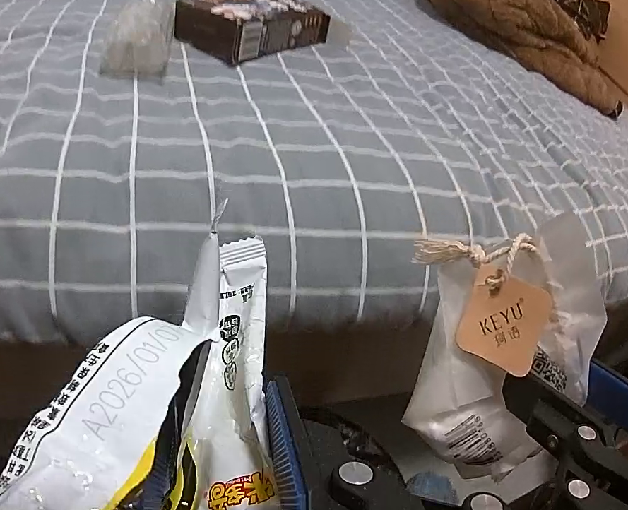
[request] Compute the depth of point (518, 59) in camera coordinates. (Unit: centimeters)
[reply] Its depth is about 75.5 centimeters.
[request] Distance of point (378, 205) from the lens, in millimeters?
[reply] The camera is 296 millimeters from point (378, 205).
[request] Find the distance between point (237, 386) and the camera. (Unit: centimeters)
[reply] That's 11.0 centimeters.
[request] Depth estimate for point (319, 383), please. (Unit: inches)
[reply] About 16.3 inches.
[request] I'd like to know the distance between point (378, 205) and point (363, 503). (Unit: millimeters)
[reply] Around 243 millimeters.
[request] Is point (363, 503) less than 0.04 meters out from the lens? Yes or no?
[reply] no
